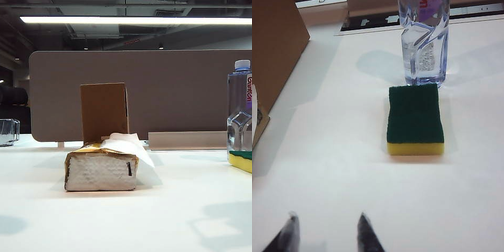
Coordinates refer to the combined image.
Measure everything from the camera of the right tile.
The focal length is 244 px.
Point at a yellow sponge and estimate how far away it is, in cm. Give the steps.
Position in the image: (415, 120)
Opposite edges: (388, 119), (440, 119)
Apparent span = 440 − 388 = 52 px
Physical span ≈ 6.7 cm
Distance = focal length × physical span ÷ apparent span = 244 × 6.7 ÷ 52 = 31.4 cm
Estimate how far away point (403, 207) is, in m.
0.282
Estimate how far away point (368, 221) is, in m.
0.281
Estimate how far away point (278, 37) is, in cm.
45.5
